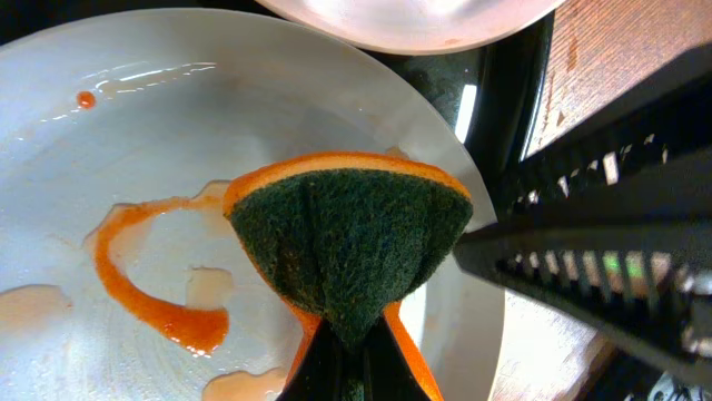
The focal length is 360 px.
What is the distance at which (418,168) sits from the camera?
76 millimetres

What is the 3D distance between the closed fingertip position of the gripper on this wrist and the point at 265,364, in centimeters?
5.1

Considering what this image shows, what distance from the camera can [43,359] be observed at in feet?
0.33

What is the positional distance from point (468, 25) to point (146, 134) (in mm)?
109

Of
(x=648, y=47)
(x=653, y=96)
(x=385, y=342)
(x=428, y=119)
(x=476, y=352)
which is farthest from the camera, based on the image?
(x=648, y=47)

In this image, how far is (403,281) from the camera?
7.8 cm

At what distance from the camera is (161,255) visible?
0.359 ft

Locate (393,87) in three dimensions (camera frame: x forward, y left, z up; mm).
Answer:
(120, -12, 38)

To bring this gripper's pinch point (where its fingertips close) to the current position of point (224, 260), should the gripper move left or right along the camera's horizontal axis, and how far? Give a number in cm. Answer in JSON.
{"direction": "left", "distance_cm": 4.2}

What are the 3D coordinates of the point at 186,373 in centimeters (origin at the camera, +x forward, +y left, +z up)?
(11.7, 5.6, -5.6)

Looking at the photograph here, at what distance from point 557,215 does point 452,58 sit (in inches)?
3.44

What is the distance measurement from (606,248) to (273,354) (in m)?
0.11

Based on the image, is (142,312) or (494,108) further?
(494,108)

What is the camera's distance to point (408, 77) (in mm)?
145

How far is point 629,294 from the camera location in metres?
0.10

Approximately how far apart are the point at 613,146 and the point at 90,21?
14.2cm

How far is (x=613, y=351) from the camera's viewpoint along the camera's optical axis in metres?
0.28

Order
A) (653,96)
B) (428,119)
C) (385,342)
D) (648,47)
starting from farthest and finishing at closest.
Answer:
(648,47)
(428,119)
(653,96)
(385,342)

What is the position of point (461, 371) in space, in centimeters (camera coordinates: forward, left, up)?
(14.9, -4.3, -7.1)

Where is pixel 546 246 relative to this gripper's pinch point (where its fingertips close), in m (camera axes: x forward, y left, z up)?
(0.004, -0.053, 0.021)

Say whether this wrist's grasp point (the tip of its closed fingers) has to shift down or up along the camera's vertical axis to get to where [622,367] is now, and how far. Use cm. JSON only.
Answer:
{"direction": "down", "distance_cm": 9.3}

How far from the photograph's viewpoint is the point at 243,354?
0.12 m

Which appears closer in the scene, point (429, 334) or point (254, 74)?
point (254, 74)

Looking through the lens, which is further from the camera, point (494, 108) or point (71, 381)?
point (494, 108)

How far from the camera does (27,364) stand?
9.8 centimetres

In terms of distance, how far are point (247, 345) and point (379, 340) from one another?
68 mm

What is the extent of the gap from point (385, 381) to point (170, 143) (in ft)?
0.29
